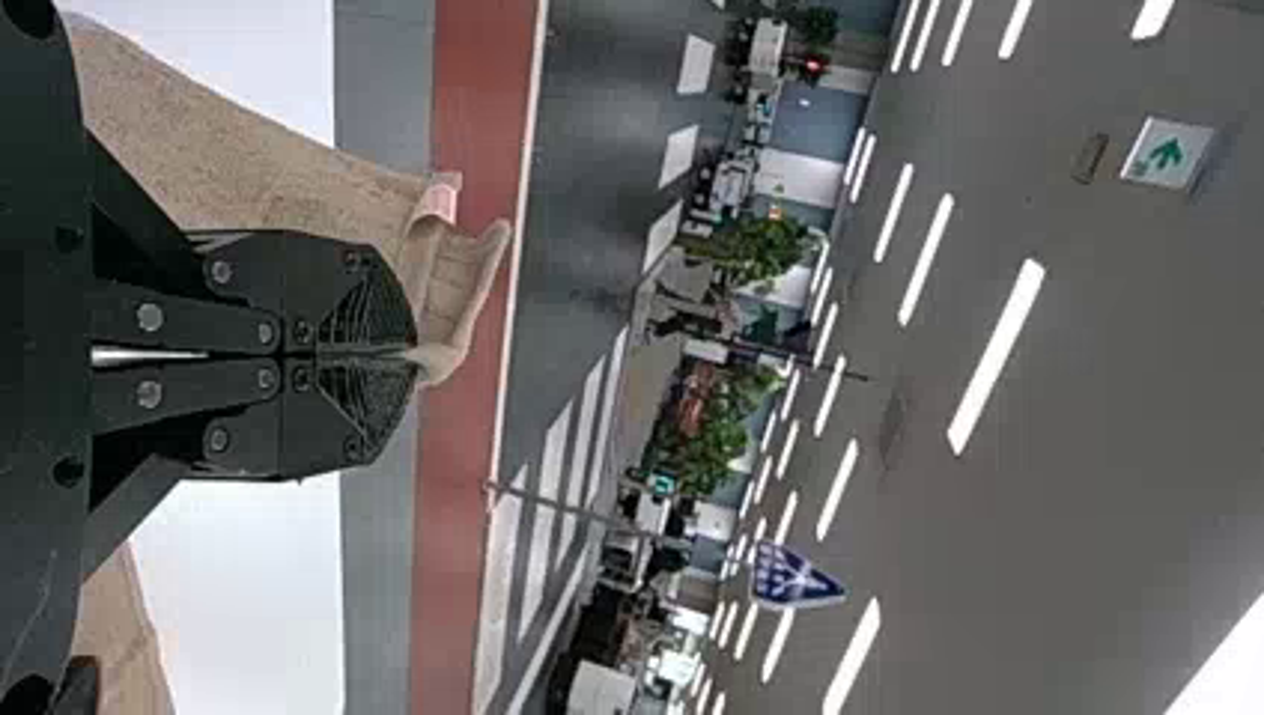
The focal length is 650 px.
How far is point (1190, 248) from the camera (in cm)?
244.0
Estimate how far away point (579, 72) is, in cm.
356.9
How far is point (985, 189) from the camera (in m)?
5.091
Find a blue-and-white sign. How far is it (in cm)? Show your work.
Position in the image: (788, 585)
Edges: (756, 570), (840, 598)
Size in pixels = sqrt((840 - 756)^2 + (598 - 570)^2) = 89 px
Actual size ≈ 44.6 cm
Depth = focal length * actual size / size in pixels = 650 * 44.6 / 89 = 325.7 cm
